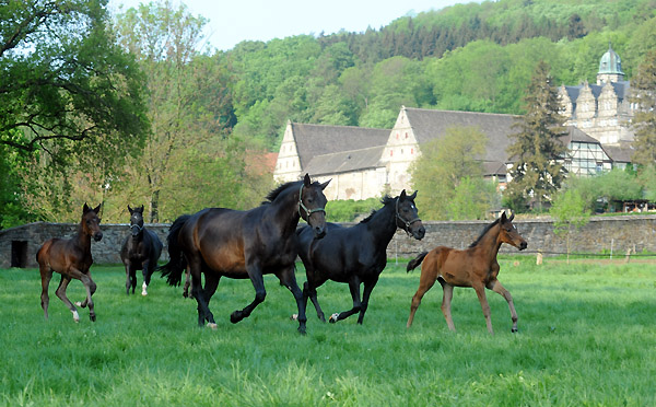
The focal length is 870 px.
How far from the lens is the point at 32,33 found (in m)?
32.7

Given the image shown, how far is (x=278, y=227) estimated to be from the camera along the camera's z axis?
40.6 feet

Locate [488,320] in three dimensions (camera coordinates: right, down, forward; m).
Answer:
(2.27, 1.65, 12.34)

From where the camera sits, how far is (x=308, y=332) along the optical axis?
12.0 meters

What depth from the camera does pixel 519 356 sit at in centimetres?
958

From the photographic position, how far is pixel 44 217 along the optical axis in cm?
4528

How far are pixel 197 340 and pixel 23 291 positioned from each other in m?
11.0

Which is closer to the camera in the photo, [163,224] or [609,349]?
[609,349]

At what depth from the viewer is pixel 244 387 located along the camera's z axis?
277 inches

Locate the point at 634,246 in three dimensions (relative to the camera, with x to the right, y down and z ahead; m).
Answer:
(19.07, 2.69, 54.06)

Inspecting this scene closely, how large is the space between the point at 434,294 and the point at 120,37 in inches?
1217

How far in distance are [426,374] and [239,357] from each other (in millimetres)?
2225

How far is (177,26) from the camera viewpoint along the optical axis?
47250 millimetres

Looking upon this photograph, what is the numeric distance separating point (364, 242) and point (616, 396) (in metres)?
7.06

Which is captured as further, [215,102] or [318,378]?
[215,102]

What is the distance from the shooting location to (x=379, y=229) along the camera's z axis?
13680 millimetres

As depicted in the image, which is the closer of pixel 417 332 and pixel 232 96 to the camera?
pixel 417 332

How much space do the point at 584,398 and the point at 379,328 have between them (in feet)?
18.8

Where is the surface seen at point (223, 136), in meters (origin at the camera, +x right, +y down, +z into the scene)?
(-6.26, -4.03, 52.12)

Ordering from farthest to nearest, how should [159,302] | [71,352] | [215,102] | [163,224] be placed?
[215,102], [163,224], [159,302], [71,352]

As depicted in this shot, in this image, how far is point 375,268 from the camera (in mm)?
13555

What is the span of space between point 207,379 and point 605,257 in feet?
152

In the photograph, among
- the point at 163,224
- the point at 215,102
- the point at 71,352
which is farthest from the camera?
the point at 215,102
